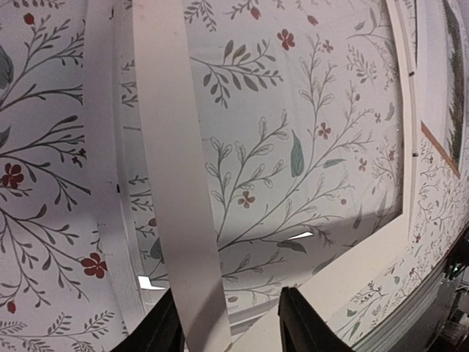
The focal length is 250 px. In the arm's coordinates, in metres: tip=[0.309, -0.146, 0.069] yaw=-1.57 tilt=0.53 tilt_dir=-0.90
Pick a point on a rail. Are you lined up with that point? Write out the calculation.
Rail: at (174, 161)
Spot straight below the gripper: (188, 240)
Error right in the image ≈ -0.019 m
Error up in the image ≈ 0.056 m
Image right, in the arm's axes = (cos(yaw), sin(yaw)) = (cos(-1.57), sin(-1.57)) = (0.001, -1.000)
Image up, in the arm's axes = (-sin(yaw), cos(yaw)) = (1.000, 0.001)
Move = error right * image right + error up * image up = -0.019 * (0.001, -1.000) + 0.056 * (1.000, 0.001) = (0.056, 0.019) m
Target = tip + move = (0.309, -0.146) + (0.056, 0.019) = (0.365, -0.127) m
Length of the move = sqrt(0.056^2 + 0.019^2) = 0.059 m
Lined up (within 0.02 m)? 0.059 >= 0.02, so no
